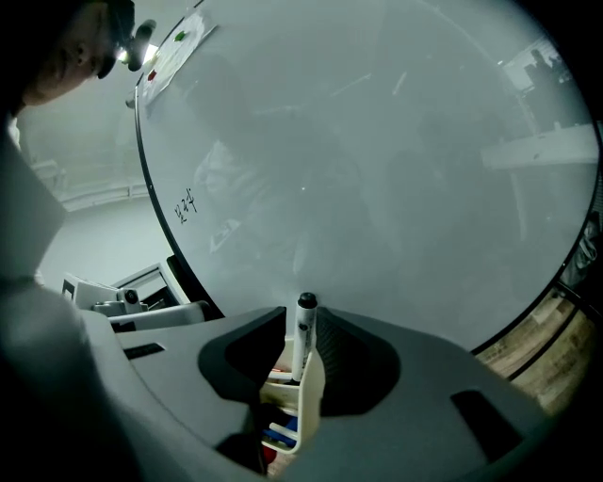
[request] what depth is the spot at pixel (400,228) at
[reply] 3.2 inches
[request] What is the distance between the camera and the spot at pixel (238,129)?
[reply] 3.7 inches
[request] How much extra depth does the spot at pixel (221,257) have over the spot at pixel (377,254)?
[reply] 1.7 inches
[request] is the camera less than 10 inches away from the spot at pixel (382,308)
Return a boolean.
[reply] true
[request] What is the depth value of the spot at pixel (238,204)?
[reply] 4.4 inches
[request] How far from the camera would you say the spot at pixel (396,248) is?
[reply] 3.4 inches
